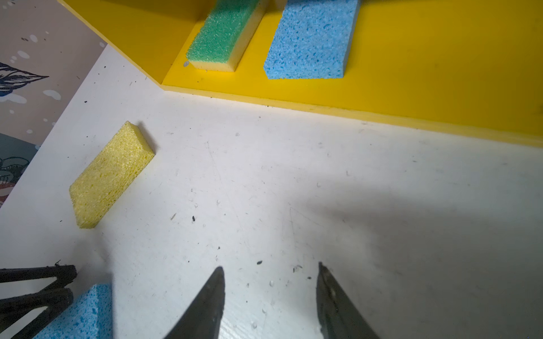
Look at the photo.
1. Suppose the robot is aiming for the green sponge at 217,47 but is positioned above the blue sponge at 308,53 by mistake. To fix this, should it move right or left?
left
2. With the camera's leftward direction counted as positive, is the sideways correction the gripper needs to line up with the green sponge at 217,47 negative or positive?
positive
